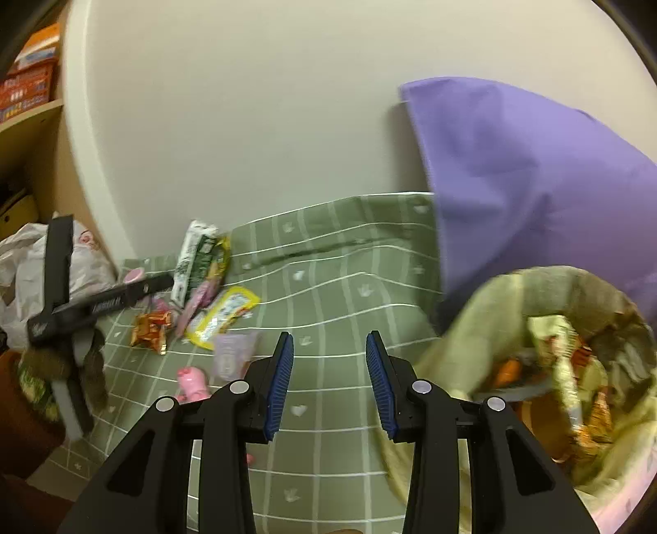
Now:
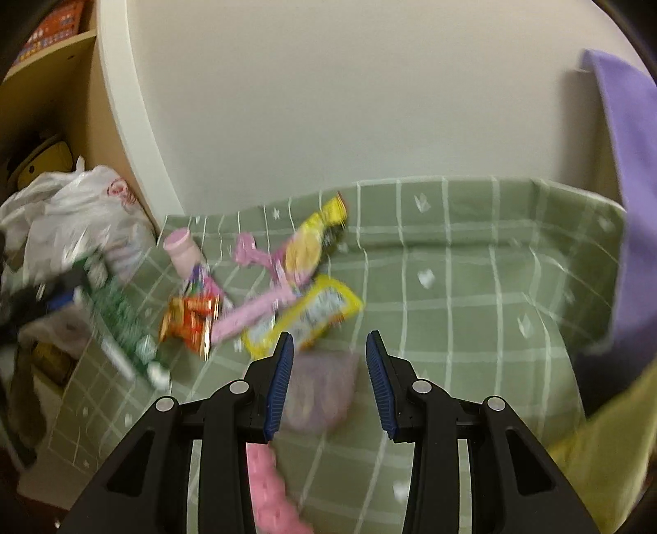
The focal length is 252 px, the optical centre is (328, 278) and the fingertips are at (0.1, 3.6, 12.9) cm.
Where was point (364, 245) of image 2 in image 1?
[261, 262]
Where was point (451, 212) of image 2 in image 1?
[308, 230]
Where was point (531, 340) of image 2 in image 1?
[373, 301]
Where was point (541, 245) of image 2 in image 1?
[382, 237]
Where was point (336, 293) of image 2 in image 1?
[242, 294]
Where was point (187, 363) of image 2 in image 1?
[151, 360]
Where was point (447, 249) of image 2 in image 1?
[313, 254]
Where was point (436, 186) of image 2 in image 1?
[296, 215]
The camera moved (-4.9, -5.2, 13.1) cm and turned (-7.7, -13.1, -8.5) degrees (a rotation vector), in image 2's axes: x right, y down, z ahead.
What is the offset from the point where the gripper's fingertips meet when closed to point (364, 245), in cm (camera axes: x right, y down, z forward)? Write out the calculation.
Same point in image 1: (261, 262)
Lens distortion: too large to triangulate
Depth by eye ≈ 27.3 cm
Right of the camera = (x - centre x) * depth / focal length = (364 - 328) * 27.3 / 252 = 3.9 cm
Down from the camera = (y - centre y) * depth / focal length = (245 - 278) * 27.3 / 252 = -3.6 cm
From the fingertips = (right, down, depth) - fingertips = (3.9, -3.6, 27.3) - (0.1, 3.6, 12.9) = (3.8, -7.2, 14.4) cm
Is that point where the fingertips would close? no
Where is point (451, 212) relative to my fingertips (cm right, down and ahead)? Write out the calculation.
Same point in image 1: (308, 230)
Lens distortion: too large to triangulate
Depth by eye ≈ 20.6 cm
Right of the camera ≈ 11.3 cm
Down from the camera ≈ -6.1 cm
From the fingertips = (right, down, depth) - fingertips = (11.3, -6.1, 20.6) - (0.1, 3.6, 12.9) = (11.2, -9.7, 7.7) cm
Is that point where the fingertips would close? no
